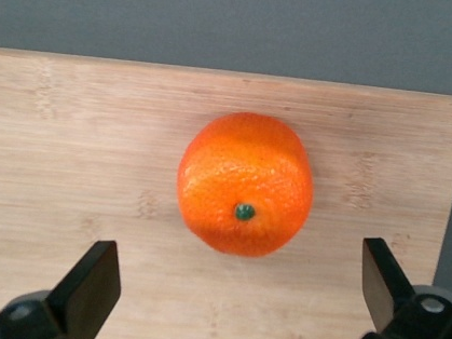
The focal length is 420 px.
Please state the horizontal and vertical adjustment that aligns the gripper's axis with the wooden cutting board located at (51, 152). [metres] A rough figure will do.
Left: 0.12 metres, up: 0.03 metres
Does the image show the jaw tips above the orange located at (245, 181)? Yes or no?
No
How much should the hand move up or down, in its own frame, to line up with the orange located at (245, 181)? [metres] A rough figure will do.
Up: 0.03 metres
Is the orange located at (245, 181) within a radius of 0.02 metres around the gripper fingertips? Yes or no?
No
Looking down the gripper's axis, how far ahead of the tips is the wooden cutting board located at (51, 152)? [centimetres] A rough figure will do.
8 centimetres
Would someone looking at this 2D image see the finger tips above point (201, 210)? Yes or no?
No
